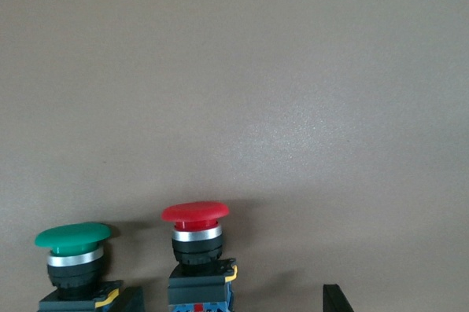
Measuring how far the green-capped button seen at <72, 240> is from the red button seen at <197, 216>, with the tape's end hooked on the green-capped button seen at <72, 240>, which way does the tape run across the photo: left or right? Right.
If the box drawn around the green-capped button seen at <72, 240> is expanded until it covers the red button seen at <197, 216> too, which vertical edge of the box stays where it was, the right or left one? Left.
